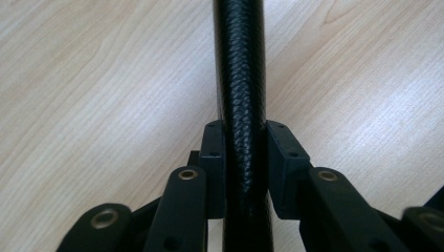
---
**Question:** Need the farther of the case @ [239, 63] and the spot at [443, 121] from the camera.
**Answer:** the spot at [443, 121]

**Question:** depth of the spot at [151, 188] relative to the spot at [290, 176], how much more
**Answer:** 10.4 cm

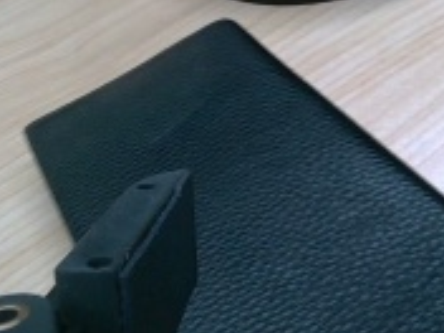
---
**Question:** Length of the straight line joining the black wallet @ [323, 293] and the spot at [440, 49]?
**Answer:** 12.5 cm

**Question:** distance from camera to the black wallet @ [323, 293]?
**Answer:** 13.7 cm

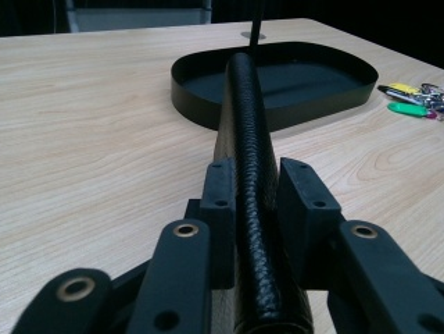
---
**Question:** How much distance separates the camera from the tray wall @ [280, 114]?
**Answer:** 30.6 cm

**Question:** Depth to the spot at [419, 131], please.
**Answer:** 35.5 cm

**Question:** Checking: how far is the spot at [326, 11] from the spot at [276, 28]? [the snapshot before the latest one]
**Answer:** 2.5 cm

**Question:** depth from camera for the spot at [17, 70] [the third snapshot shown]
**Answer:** 36.4 cm

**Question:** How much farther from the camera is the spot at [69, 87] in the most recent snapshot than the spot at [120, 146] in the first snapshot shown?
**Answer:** 15.8 cm

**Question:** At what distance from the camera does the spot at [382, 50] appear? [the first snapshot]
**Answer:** 17.1 cm

